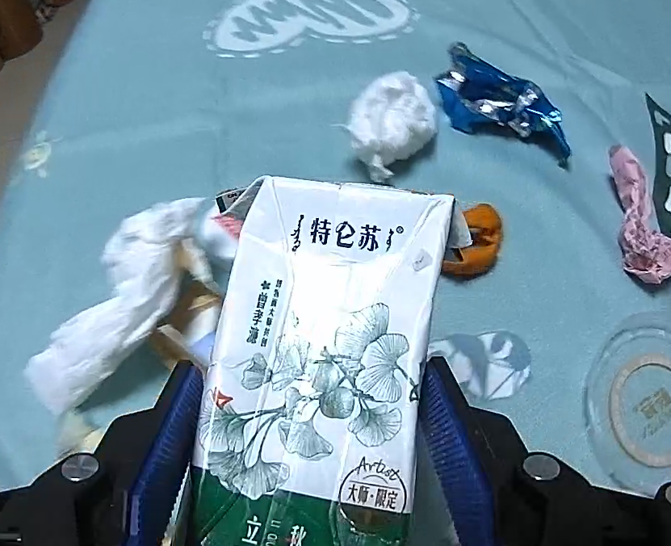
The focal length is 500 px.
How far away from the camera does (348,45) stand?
333mm

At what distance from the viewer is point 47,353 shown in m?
0.199

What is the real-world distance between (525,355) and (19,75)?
2.178m

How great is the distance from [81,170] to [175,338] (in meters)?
0.158

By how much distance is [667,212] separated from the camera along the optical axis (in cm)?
24.9

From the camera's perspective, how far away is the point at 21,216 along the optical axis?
0.265 metres

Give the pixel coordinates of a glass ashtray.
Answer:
[655, 403]

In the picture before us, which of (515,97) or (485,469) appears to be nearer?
(485,469)

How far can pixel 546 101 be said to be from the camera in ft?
0.890

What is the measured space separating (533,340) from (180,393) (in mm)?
169

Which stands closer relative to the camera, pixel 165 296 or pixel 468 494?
pixel 468 494

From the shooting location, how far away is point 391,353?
0.107 meters

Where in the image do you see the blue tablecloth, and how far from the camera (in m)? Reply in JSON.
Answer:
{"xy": [167, 75], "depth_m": 0.325}

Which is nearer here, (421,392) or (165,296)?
(421,392)

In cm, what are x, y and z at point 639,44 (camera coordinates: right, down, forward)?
(26.7, -19.4, 34.0)

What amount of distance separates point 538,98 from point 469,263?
4.72 inches

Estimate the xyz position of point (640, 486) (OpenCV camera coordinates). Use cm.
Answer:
(13.6, 9.5, 17.6)

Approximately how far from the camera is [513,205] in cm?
25.4

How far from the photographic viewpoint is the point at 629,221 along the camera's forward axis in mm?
230
